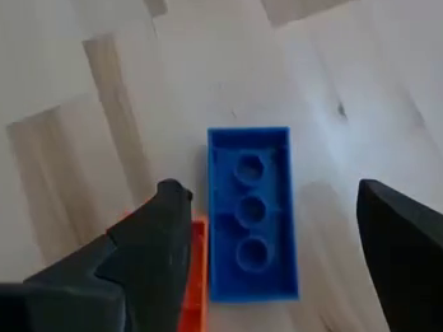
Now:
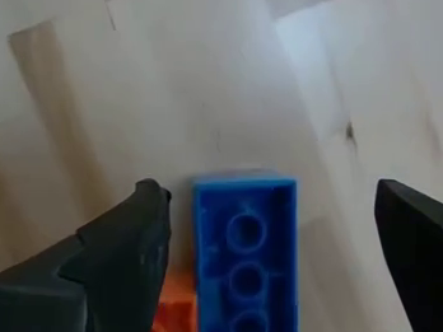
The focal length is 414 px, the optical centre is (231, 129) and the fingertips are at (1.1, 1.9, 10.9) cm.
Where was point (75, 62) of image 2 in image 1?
[127, 59]
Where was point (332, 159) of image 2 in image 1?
[327, 129]
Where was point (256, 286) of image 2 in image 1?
[260, 215]
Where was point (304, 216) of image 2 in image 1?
[305, 177]
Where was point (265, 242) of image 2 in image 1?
[266, 179]
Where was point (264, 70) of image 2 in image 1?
[267, 63]
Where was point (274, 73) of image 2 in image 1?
[275, 65]
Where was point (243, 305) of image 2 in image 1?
[248, 230]
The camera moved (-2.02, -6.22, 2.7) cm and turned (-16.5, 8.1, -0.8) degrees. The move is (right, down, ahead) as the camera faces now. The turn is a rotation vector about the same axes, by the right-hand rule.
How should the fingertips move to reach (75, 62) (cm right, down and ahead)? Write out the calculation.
In image 1: (127, 59)
Lens distortion: small
With the camera's turn undone = (127, 59) rotated by (16.5, -8.1, 0.8) degrees = (49, -84)
Shift in y = -84 − 62 = -146 px
Pixels from centre = -84 − 129 = -213 px
Depth = (focal length × move down − pixels from centre × move ahead) ÷ shift = (414 × (-6.22) − (-213) × 2.7) ÷ (-146) = (-2575.08 − (-575.1)) ÷ (-146) = -1999.98 ÷ (-146) = 13.7 cm
Right of the camera = (x − centre x) × depth ÷ focal length = (75 − 231) × 13.7 ÷ 414 = -5.2 cm
Down from the camera = (y − centre y) × depth ÷ focal length = (62 − 129) × 13.7 ÷ 414 = -2.2 cm
From the fingertips = (right, down, depth) − fingertips = (-5.2, -2.2, 13.7) − (1.1, 1.9, 10.9) = (-6.3, -4.1, 2.8) cm
Between the fingers? no
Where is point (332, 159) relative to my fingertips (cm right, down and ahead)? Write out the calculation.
In image 1: (327, 129)
Lens distortion: small
With the camera's turn undone = (327, 129) rotated by (16.5, -8.1, 0.8) degrees = (270, 9)
Shift in y = 9 − 159 = -150 px
Pixels from centre = 9 − 129 = -120 px
Depth = (focal length × move down − pixels from centre × move ahead) ÷ shift = (414 × (-6.22) − (-120) × 2.7) ÷ (-150) = (-2575.08 − (-324)) ÷ (-150) = -2251.08 ÷ (-150) = 15.0 cm
Right of the camera = (x − centre x) × depth ÷ focal length = (332 − 231) × 15.0 ÷ 414 = 3.7 cm
Down from the camera = (y − centre y) × depth ÷ focal length = (159 − 129) × 15.0 ÷ 414 = 1.1 cm
From the fingertips = (right, down, depth) − fingertips = (3.7, 1.1, 15.0) − (1.1, 1.9, 10.9) = (2.6, -0.8, 4.1) cm
Between the fingers? no
